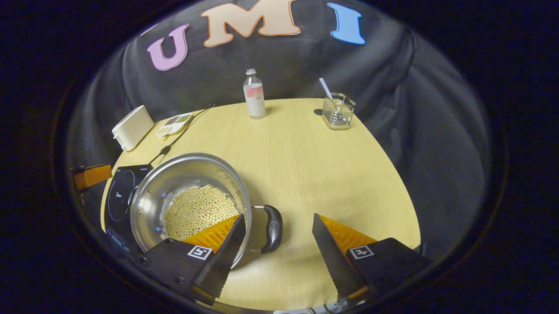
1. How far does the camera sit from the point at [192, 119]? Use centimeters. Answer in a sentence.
From where the picture was taken, the point at [192, 119] is about 45.4 cm away.
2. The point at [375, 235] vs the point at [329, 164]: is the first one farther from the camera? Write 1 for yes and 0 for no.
0
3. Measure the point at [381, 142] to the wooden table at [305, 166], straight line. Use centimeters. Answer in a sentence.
distance from the point at [381, 142] to the wooden table at [305, 166] is roughly 74.0 cm
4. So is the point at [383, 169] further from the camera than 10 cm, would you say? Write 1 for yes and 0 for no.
1
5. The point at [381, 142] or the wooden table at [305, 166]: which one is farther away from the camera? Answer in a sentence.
From the camera's viewpoint, the farther of the point at [381, 142] and the wooden table at [305, 166] is the point at [381, 142].
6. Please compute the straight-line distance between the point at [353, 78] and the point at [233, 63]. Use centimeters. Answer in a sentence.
From the point at [353, 78] to the point at [233, 63] it is 52.7 cm.
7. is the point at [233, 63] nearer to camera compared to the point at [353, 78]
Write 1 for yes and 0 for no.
1
